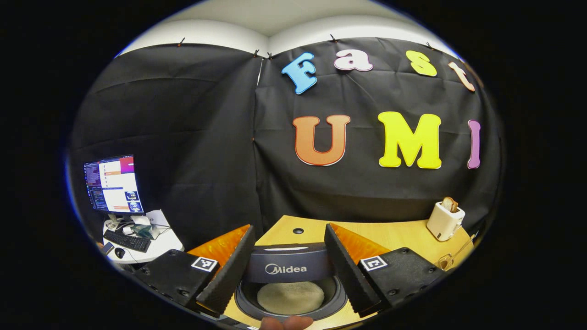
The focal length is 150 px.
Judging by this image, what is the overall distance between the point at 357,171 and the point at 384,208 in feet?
0.846

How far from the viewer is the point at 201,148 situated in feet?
2.272

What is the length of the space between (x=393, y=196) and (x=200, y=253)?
71.9cm

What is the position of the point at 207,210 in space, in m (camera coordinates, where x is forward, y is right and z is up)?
(0.752, -0.520, -0.305)

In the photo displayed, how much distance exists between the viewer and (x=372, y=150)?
1.896ft

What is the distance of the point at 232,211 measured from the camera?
848 mm

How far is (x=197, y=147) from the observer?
67.7 cm

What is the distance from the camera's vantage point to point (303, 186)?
2.426 feet

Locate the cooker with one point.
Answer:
(289,295)

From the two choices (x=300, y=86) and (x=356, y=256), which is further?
(x=300, y=86)

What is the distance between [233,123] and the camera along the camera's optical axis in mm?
799

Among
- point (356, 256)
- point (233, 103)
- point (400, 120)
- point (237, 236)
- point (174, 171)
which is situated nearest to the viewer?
point (356, 256)

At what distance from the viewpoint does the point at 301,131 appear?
753 mm

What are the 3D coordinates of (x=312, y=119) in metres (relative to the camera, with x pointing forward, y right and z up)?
(0.719, 0.106, 0.281)

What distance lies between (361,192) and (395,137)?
0.329 m

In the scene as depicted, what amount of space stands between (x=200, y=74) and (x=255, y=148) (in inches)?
25.23

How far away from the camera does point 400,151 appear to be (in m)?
0.503

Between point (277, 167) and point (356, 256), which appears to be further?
point (277, 167)
